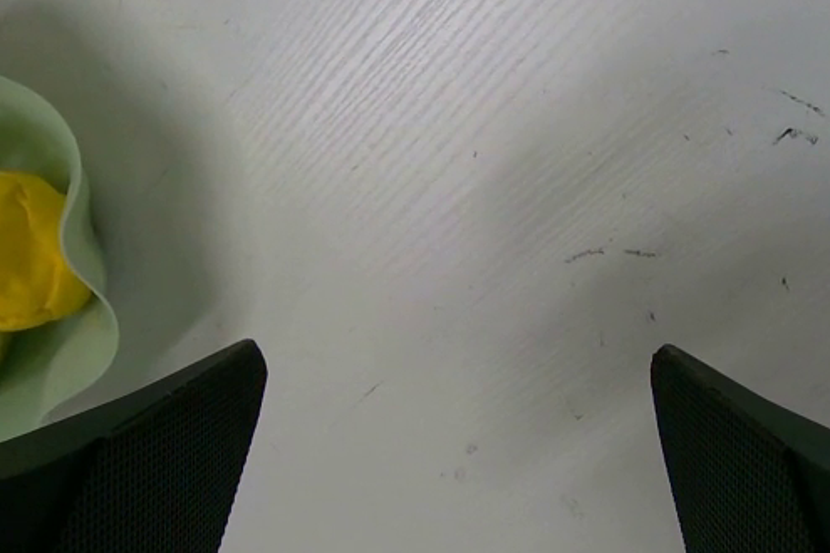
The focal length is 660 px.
(1) Right or left: which way to slide the gripper toward the pale mint-green wavy-rimmed bowl at 7,128?
Solution: left
(2) What is the remaining forward travel for the fingers to reach the pale mint-green wavy-rimmed bowl at 7,128?
Solution: 156 mm
